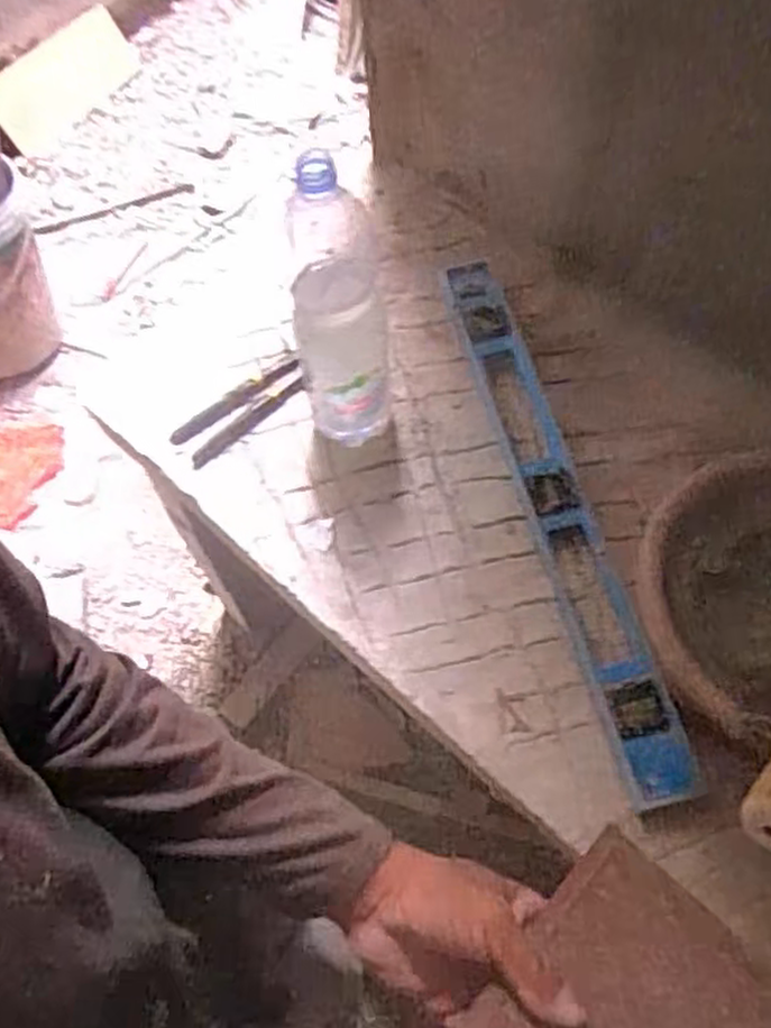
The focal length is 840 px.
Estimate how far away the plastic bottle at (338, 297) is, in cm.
75.9
